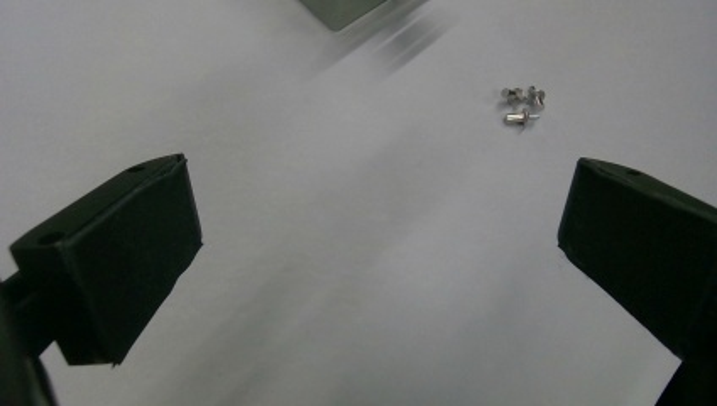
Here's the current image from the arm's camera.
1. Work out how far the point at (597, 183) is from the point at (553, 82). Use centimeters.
15.6 cm
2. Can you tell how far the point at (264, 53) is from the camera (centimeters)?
19.4 cm
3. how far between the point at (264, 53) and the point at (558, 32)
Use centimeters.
17.5 cm
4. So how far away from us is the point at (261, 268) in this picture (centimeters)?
15.7 cm
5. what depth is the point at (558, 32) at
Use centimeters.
22.0 cm
